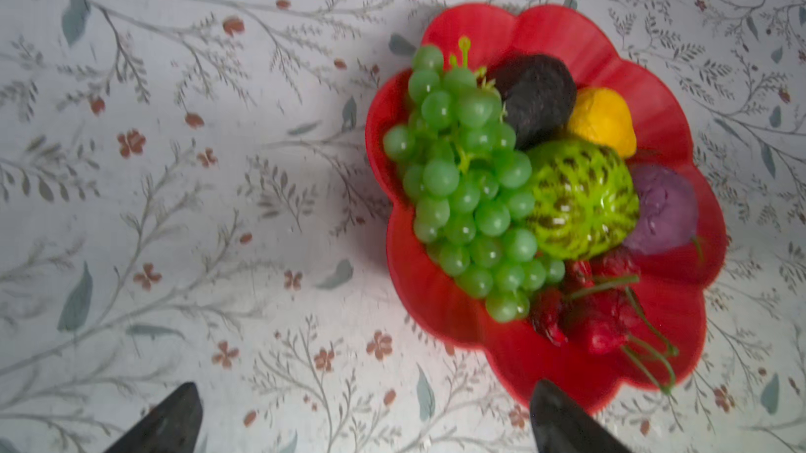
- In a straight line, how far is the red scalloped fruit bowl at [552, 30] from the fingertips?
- about 27.3cm
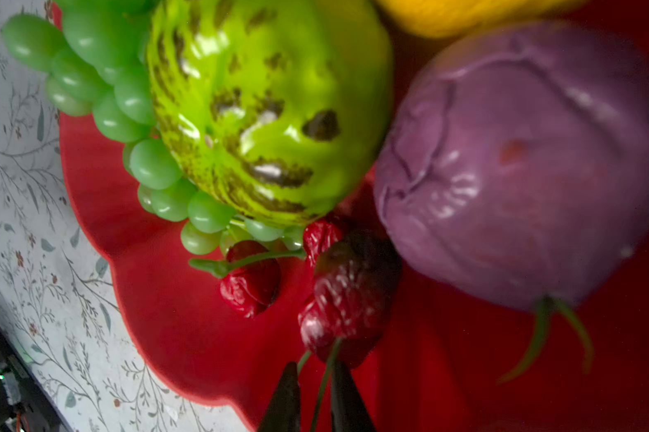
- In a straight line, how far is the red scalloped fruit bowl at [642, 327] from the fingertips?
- about 8.4cm
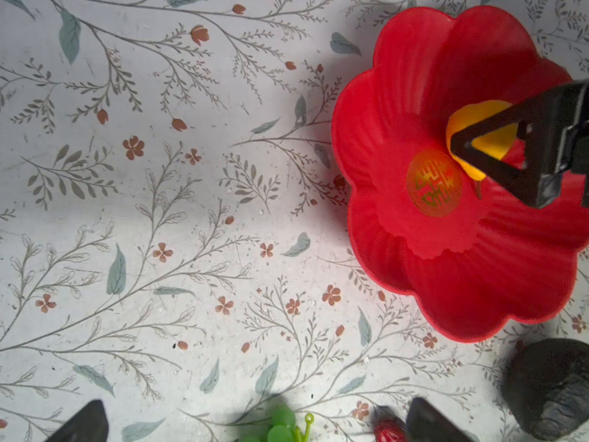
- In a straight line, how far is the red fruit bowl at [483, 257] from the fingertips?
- about 29.2cm
